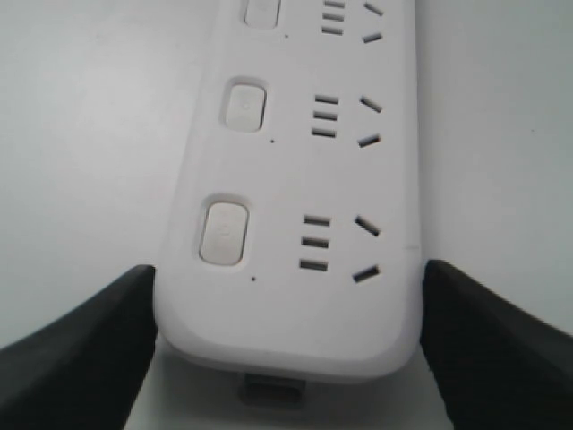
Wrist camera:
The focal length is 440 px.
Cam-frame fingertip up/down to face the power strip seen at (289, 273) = up
